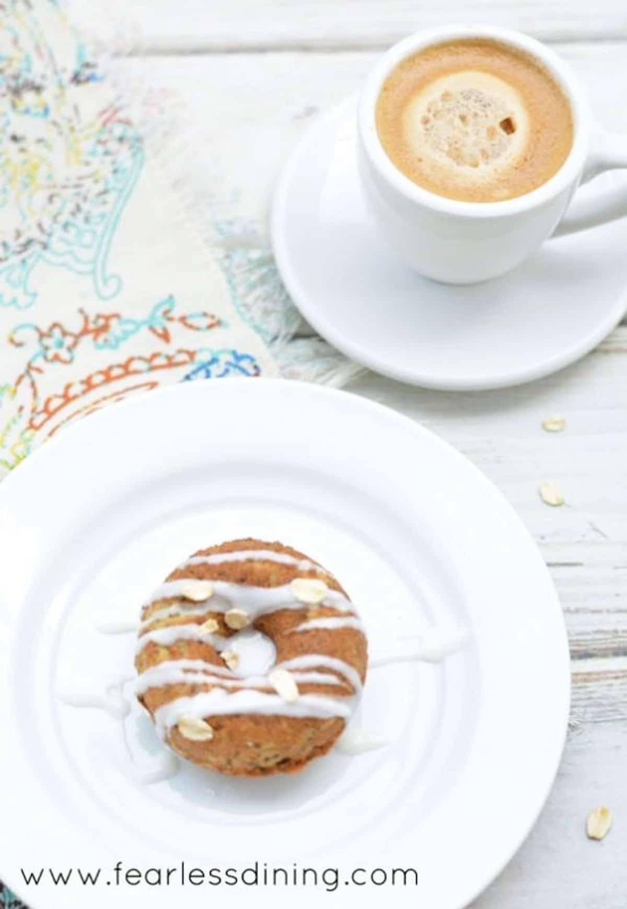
<question>Find the distance between the glazed donut and the camera.</question>
<answer>The camera sees the glazed donut at a depth of 22.5 in.</answer>
<question>Report the point-to-point distance between the coffee foam at 474,121 and the glazed donut at 212,661.</question>
<answer>The distance from the coffee foam at 474,121 to the glazed donut at 212,661 is 7.7 in.</answer>
<question>Please tell me the depth of the coffee foam at 474,121 as seen from the camera.</question>
<answer>The photo places the coffee foam at 474,121 at a depth of 24.8 in.</answer>
